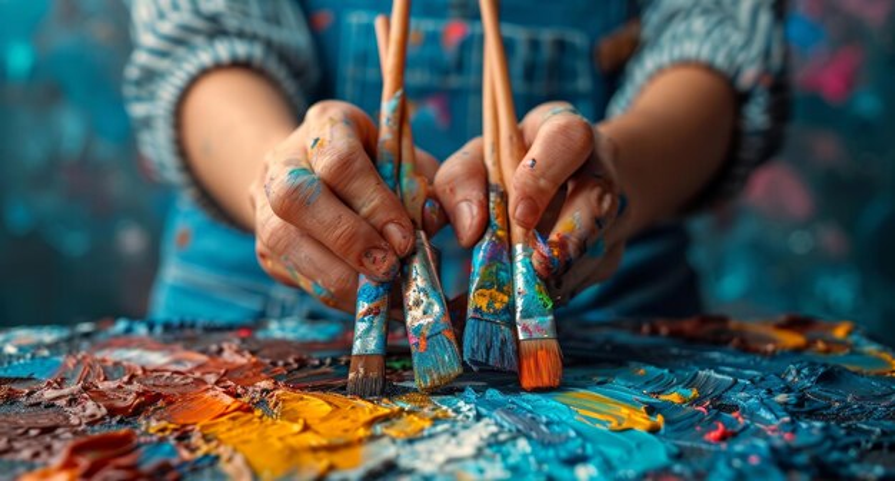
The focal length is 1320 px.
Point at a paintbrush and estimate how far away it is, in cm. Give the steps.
Location: (422, 258)
Edge pixels: (396, 0), (436, 387)
Size in the image = √((436 − 396)² + (387 − 0)²) = 389 px
Real size ≈ 18.5 cm
Distance from the camera = focal length × real size / size in the image = 1320 × 18.5 / 389 = 62.8 cm
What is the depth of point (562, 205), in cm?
67.3
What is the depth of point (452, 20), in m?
0.884
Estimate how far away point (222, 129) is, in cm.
82.3
